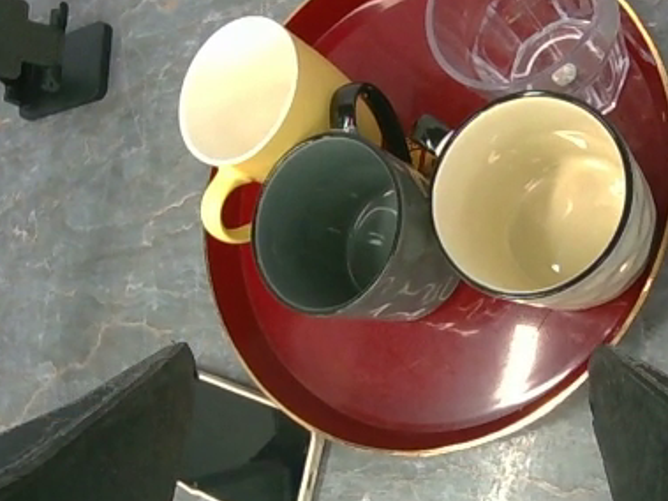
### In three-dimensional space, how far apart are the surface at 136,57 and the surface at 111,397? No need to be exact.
~0.53 metres

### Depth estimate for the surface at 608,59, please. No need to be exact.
~0.35 metres

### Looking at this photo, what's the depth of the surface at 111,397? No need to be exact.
~0.11 metres

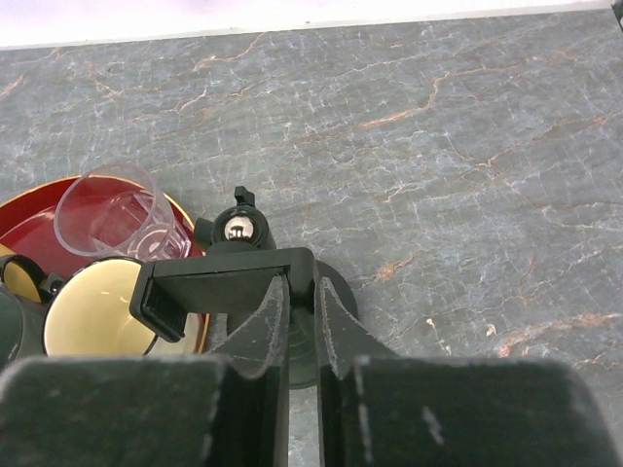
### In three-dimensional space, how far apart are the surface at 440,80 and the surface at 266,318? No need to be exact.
~0.41 metres

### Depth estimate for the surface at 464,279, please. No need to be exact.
~0.33 metres

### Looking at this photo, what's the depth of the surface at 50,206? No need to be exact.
~0.41 metres

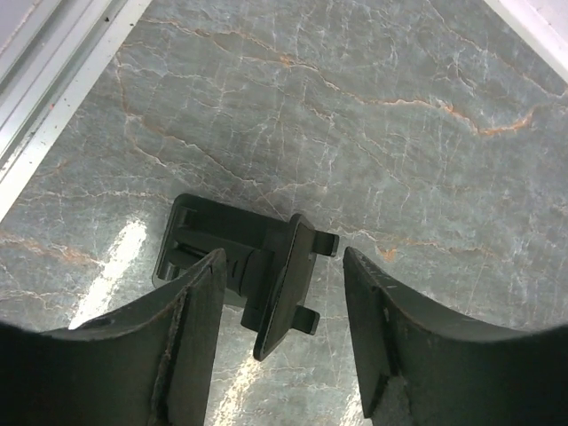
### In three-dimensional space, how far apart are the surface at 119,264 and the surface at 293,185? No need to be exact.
~0.14 metres

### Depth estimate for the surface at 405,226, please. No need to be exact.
~0.31 metres

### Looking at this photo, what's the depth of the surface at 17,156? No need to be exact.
~0.22 metres

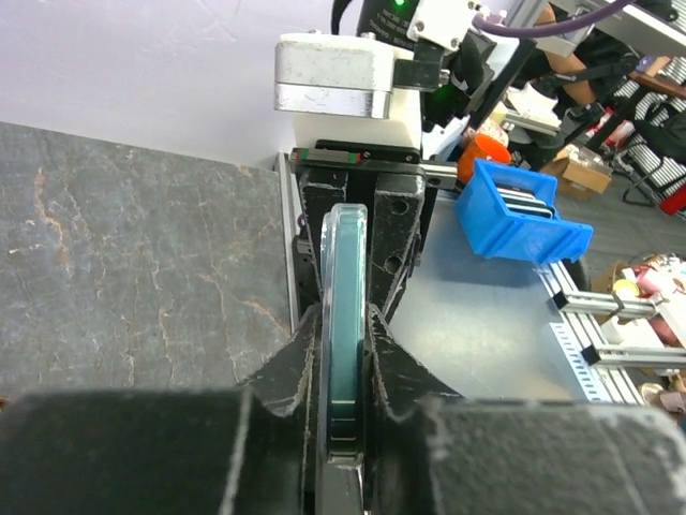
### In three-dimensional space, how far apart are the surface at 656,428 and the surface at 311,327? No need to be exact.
~0.09 metres

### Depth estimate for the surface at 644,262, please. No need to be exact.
~2.41 metres

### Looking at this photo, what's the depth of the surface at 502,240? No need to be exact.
~0.75 metres

